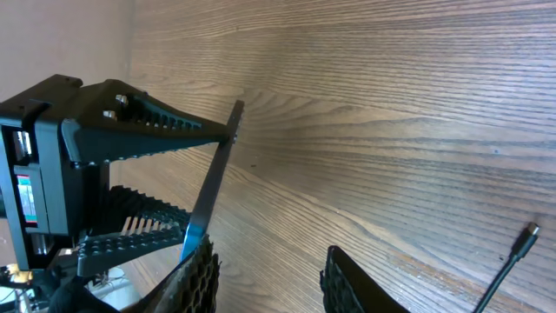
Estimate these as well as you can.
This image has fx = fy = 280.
1. The surface at (68, 247) is it farther from camera than the surface at (331, 84)?
Nope
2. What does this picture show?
A black robot gripper on the left holds a thin dark strip over a brown tabletop, with a black cable at the lower right and the tips of another gripper at the bottom edge.
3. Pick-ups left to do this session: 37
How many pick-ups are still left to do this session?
37 pick-ups
4. From the camera, how far is the surface at (373, 145)? Measure in cm.
30.2 cm
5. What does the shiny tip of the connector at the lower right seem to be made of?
It seems to be made of metal.
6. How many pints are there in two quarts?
Four pints
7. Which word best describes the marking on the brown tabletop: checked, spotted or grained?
Grained
8. Say which is more distant from the camera: the surface at (485, 223) or the spot at (208, 196).
The surface at (485, 223)
